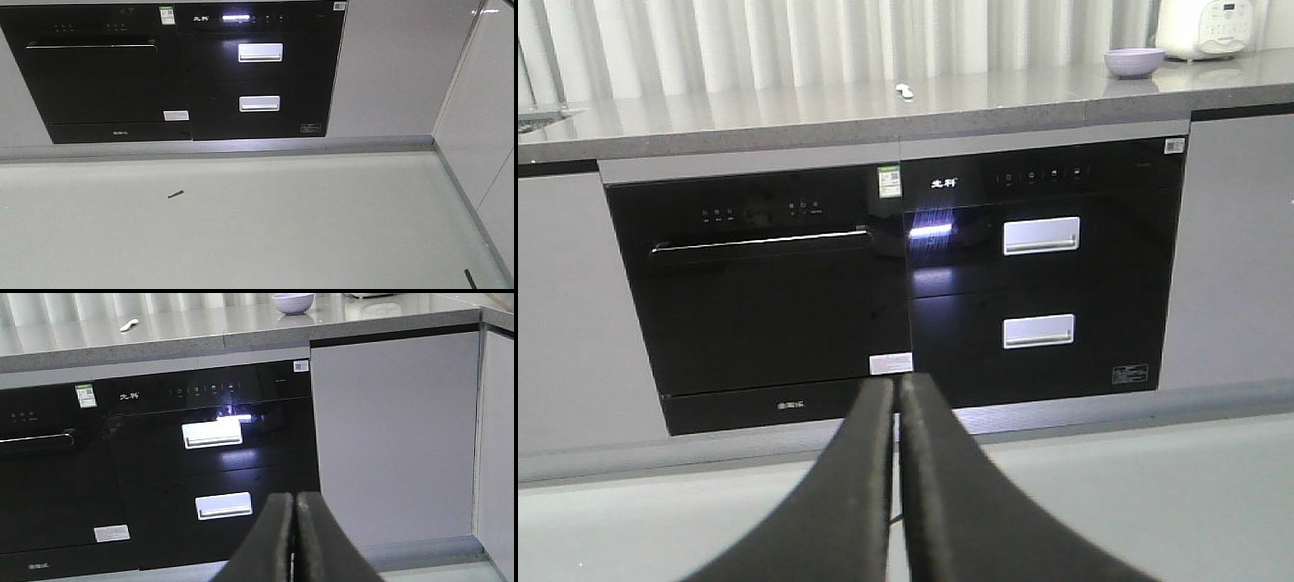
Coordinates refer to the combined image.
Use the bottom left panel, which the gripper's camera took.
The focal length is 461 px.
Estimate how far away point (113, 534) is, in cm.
142.5
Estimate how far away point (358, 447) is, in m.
1.363
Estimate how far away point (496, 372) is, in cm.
119.0
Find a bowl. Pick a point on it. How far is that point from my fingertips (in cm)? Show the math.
Where the fingertips would meet: pixel (296, 527), depth ~ 12.0 cm
Bowl: pixel (293, 300), depth ~ 138.3 cm
Ahead = object depth - fingertip depth = 138.3 - 12.0 = 126.3 cm
Right of the fingertips ~ -0.7 cm
Down from the fingertips ~ -36.4 cm
Total distance = sqrt(ahead**2 + right**2 + down**2) = sqrt(126.3**2 + (-0.7)**2 + (-36.4)**2) = 131.4 cm
